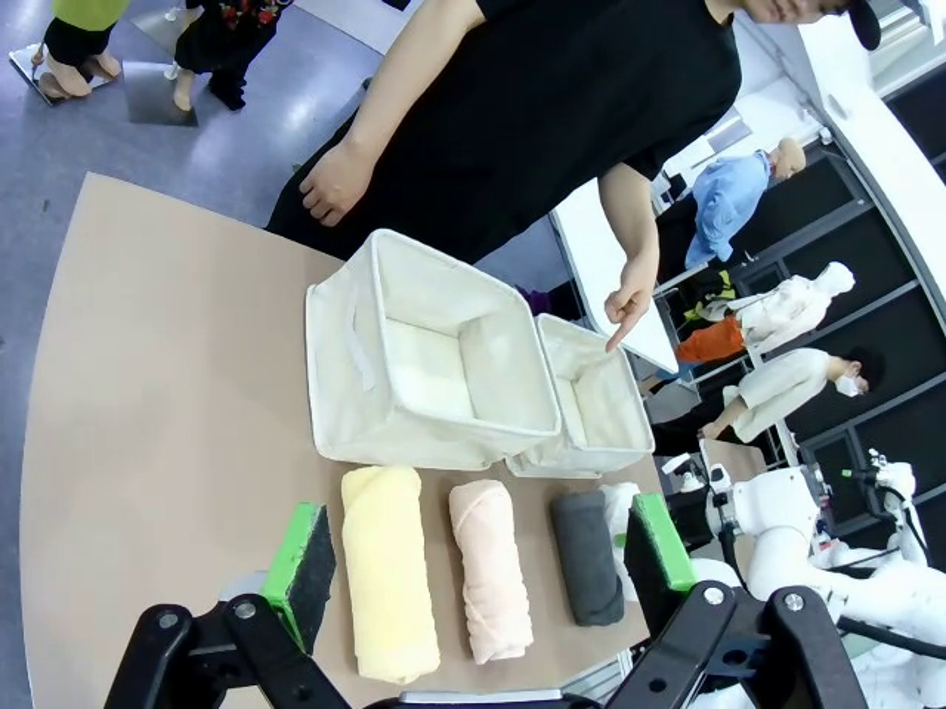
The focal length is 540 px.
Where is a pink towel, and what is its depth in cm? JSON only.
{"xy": [481, 505], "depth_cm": 60.2}
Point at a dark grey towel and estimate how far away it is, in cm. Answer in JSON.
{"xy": [593, 584], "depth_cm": 70.8}
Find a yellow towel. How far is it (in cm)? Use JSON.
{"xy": [382, 535], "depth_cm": 48.9}
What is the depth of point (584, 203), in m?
1.697
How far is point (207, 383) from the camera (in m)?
0.477
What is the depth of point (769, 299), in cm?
289.2
